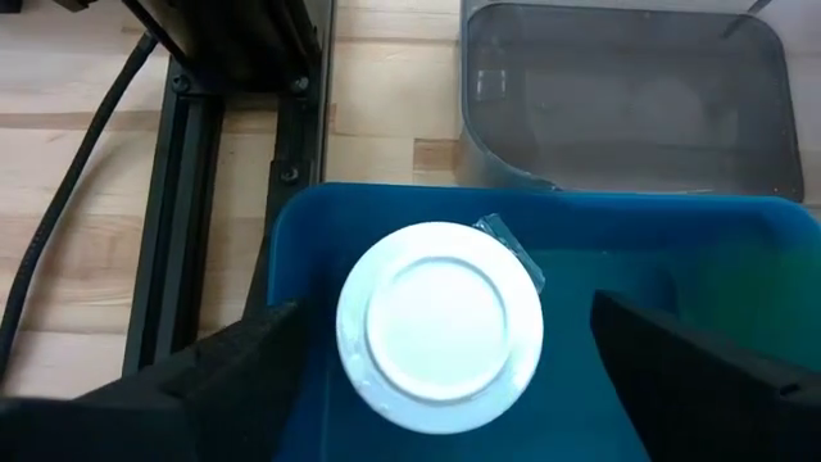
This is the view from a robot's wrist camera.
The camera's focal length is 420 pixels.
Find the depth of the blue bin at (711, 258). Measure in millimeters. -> 183 millimeters
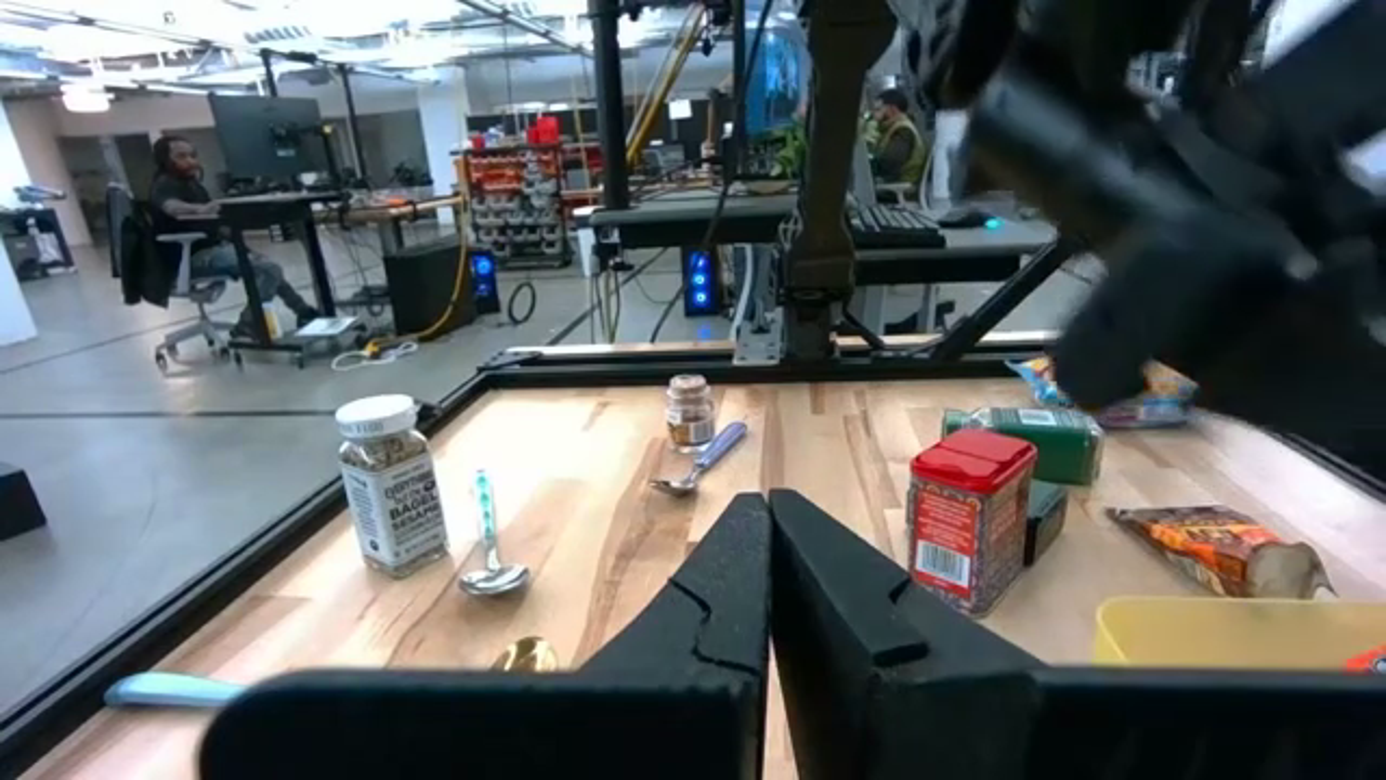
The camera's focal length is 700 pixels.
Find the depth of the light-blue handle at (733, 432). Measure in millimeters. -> 617 millimeters
